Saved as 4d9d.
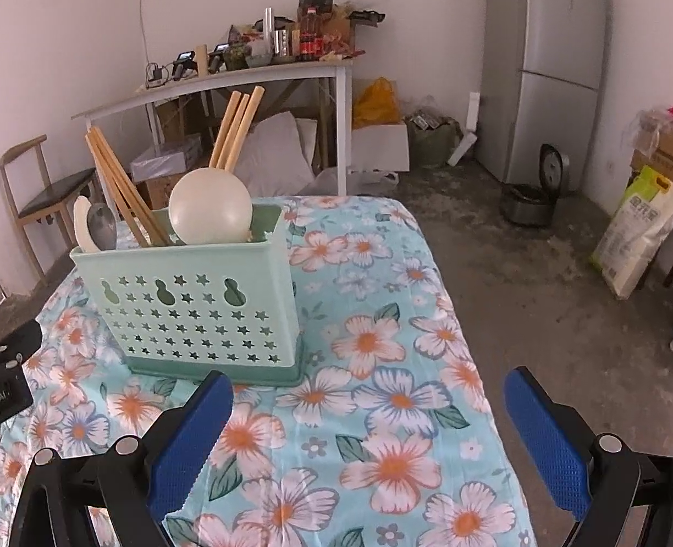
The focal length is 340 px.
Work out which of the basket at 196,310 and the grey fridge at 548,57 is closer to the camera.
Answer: The basket
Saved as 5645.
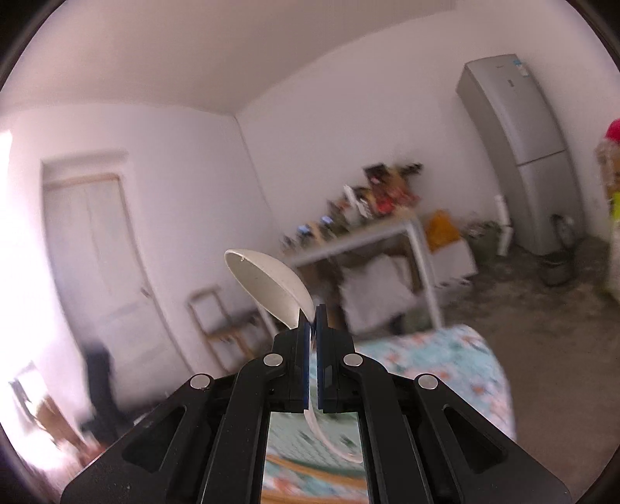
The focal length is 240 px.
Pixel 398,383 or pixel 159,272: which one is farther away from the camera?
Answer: Pixel 159,272
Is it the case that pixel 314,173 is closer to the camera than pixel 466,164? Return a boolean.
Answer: False
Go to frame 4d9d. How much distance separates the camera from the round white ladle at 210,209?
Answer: 0.21 m
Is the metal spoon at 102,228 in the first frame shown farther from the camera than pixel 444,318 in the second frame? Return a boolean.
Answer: False
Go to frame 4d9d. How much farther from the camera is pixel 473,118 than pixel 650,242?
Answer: 1.13 m
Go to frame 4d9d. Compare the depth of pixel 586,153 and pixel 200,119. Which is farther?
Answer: Pixel 200,119
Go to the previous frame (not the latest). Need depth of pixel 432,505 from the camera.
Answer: 0.19 m
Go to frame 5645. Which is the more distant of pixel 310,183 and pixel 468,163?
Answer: Pixel 310,183
